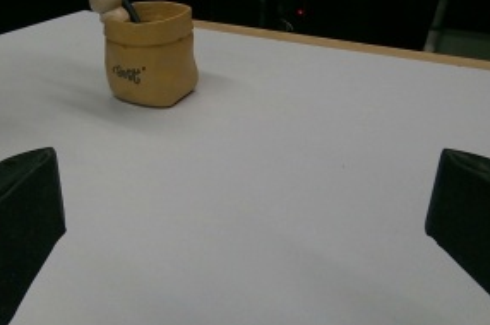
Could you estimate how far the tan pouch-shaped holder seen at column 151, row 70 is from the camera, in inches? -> 12.3 inches.
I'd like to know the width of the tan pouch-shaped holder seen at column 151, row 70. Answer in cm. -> 7.6 centimetres.
